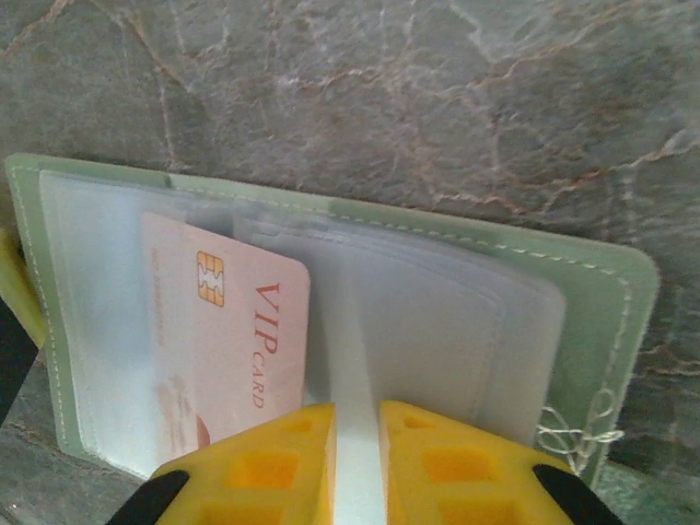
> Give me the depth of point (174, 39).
9.8 centimeters
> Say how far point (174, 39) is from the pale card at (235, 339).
7.2 centimeters
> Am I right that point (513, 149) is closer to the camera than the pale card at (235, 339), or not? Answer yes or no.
yes
